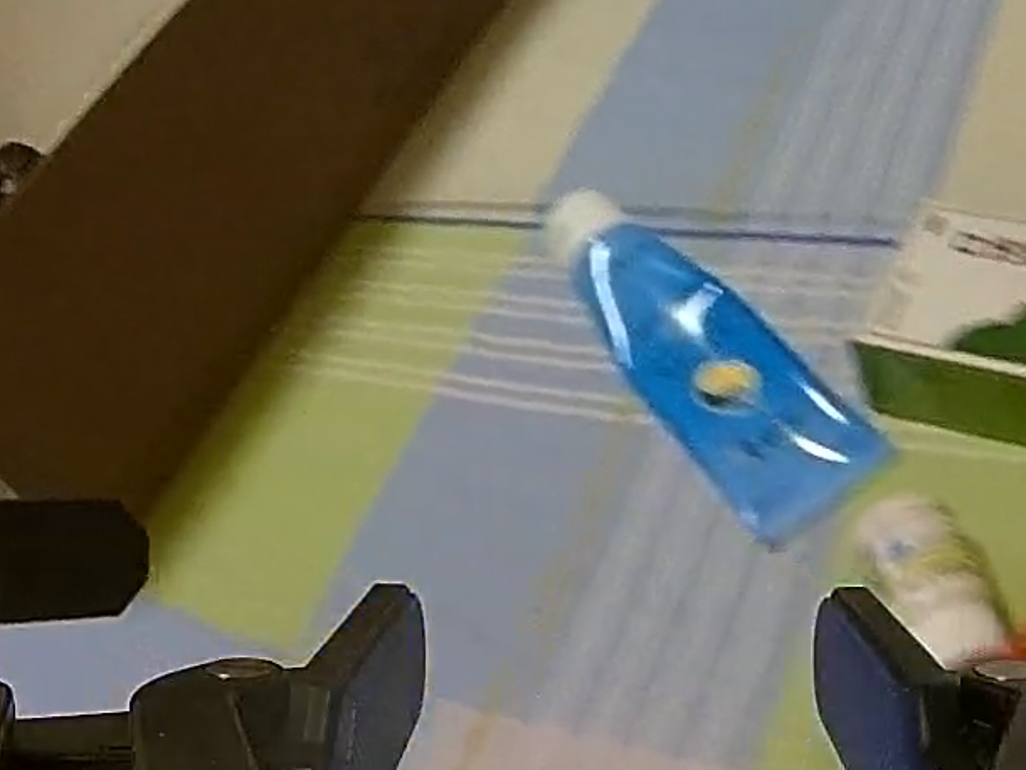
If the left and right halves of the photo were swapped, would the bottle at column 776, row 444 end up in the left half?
yes
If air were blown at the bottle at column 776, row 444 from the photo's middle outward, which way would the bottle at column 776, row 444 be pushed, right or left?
right
